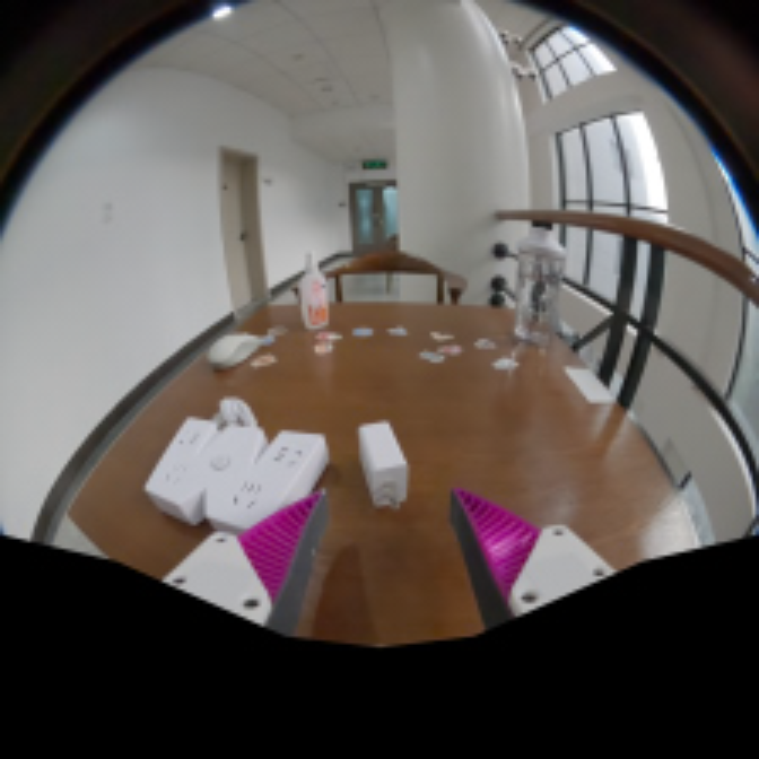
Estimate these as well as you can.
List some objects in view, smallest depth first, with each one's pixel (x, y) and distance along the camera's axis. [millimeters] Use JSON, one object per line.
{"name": "white power strip", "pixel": [560, 564], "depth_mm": 67}
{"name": "white power strip", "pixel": [218, 570], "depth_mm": 70}
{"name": "white power adapter", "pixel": [384, 465], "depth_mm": 199}
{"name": "white power strip", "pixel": [293, 465], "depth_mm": 216}
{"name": "white power strip", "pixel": [201, 455], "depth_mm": 222}
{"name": "white card", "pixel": [587, 384], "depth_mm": 365}
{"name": "clear plastic bottle", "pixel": [540, 255], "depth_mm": 397}
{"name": "white computer mouse", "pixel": [232, 350], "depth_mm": 430}
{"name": "white plastic bottle", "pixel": [313, 293], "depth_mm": 521}
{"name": "wooden chair", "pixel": [391, 262], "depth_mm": 1205}

